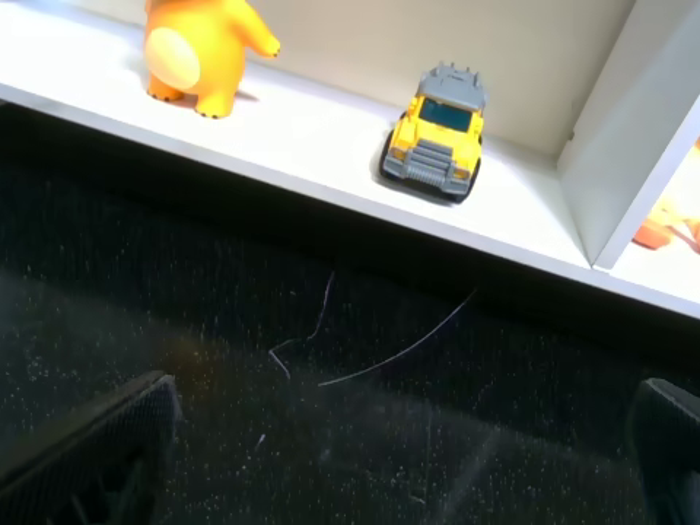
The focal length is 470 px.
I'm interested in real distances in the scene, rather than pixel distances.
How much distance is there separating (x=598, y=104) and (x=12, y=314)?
0.435m

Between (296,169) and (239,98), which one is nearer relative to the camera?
(296,169)

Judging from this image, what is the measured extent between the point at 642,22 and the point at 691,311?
0.682 feet

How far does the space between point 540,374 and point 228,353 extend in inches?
8.60

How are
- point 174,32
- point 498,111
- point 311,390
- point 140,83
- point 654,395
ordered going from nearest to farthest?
point 654,395, point 311,390, point 174,32, point 140,83, point 498,111

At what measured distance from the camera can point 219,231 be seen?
1.294 ft

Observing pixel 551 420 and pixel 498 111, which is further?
pixel 498 111

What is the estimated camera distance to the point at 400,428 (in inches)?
10.84

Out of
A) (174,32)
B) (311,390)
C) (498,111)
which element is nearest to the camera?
(311,390)

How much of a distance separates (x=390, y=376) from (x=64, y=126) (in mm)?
407

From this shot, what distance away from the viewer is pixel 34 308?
29.3cm

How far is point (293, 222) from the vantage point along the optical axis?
16.78 inches

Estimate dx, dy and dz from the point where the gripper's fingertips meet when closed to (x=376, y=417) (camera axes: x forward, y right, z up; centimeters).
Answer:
(18.2, 1.1, -5.6)

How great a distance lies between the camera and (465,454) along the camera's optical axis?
0.885 feet

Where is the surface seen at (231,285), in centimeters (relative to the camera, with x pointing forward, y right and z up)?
(34.6, -8.5, -1.6)

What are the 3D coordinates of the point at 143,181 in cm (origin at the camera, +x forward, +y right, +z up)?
(43.0, -18.3, 7.2)

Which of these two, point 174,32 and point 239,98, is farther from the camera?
point 239,98

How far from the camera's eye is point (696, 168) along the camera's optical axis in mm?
323

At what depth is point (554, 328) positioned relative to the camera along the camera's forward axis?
1.254ft

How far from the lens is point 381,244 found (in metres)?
0.429

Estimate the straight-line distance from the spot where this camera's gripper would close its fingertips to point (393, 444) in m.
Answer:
0.184

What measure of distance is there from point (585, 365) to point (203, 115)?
1.118ft

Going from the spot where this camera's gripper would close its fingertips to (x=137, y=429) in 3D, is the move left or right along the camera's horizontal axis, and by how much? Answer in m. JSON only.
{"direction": "left", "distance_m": 0.044}

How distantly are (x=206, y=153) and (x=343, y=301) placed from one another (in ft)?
0.462

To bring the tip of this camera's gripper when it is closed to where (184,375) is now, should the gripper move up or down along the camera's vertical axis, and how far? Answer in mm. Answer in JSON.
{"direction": "down", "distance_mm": 29}

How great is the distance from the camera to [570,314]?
40.3 centimetres

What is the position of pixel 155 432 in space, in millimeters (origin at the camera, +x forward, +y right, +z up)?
(95, -39, -34)
